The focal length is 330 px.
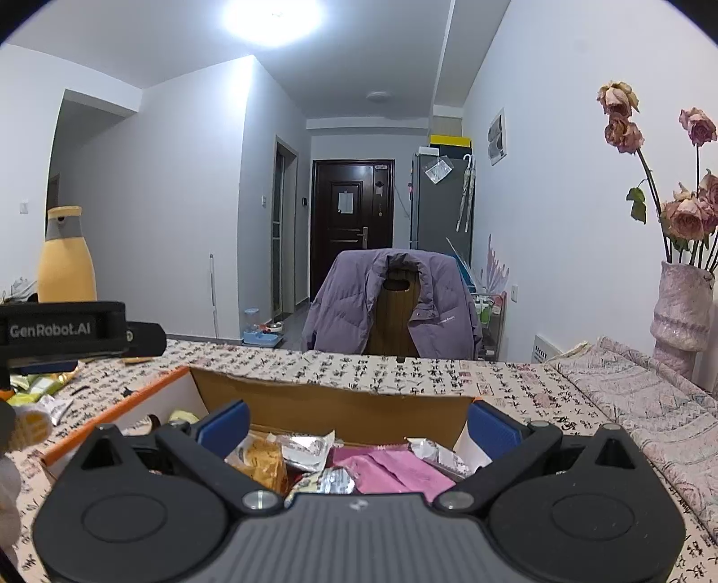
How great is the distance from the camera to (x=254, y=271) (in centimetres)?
305.3

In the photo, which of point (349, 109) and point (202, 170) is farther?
point (349, 109)

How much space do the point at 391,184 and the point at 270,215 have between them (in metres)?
2.01

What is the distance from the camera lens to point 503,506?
5.1cm

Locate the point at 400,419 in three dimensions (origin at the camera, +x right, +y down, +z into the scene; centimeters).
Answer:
(4.2, 9.7, 33.0)

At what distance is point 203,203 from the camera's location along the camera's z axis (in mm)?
2551

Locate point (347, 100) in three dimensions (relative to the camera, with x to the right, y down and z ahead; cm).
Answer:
(-16.1, -275.5, 345.2)

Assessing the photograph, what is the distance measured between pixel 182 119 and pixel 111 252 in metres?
1.53

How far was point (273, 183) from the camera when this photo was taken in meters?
3.29

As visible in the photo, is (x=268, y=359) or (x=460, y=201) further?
(x=460, y=201)

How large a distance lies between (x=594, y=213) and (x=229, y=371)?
117.4cm

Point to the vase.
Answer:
(682, 310)

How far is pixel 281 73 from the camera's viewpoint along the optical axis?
2680 mm

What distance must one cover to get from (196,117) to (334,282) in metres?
2.52

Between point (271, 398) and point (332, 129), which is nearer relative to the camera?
point (271, 398)

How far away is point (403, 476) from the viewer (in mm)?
196

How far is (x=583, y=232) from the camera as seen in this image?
0.98 metres

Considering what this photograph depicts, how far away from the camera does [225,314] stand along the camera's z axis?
109.04 inches
